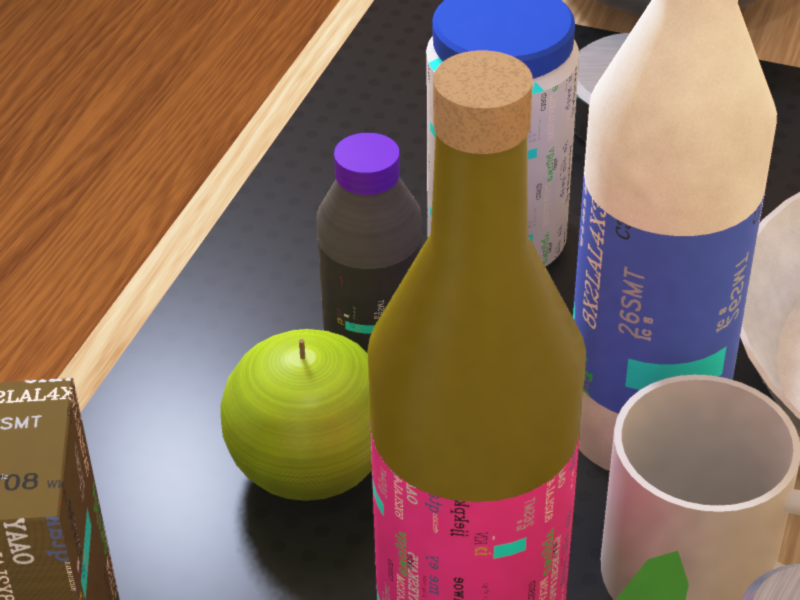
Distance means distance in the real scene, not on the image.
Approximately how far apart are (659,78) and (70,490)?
0.272 meters

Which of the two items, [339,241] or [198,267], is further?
[198,267]

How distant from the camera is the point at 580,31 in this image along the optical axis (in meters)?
1.058

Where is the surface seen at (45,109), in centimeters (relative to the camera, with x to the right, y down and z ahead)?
(-45.4, -24.4, 213.9)

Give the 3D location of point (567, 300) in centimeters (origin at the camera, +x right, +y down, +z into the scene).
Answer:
(8.8, 0.0, 87.4)

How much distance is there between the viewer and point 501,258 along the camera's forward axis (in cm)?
53.4

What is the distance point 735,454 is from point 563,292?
0.172 metres

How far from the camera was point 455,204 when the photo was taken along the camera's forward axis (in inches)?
20.51

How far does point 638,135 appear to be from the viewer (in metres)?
0.659

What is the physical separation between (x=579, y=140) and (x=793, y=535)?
304mm

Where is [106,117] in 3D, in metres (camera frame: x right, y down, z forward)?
(-0.373, -0.232, 2.125)

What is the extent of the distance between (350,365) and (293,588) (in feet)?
0.334

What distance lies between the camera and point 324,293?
81.4 cm

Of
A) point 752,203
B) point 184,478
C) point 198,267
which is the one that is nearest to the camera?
point 752,203

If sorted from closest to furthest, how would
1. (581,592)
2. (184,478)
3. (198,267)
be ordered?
1. (581,592)
2. (184,478)
3. (198,267)

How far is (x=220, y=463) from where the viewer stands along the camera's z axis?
2.604 feet

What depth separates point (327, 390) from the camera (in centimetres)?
73.2

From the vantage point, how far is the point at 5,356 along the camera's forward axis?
5.932ft

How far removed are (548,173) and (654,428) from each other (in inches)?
6.64

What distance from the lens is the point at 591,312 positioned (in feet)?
2.412

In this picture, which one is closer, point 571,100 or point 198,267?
point 571,100

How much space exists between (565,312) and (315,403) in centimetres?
19.0

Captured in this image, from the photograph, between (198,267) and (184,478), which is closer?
(184,478)
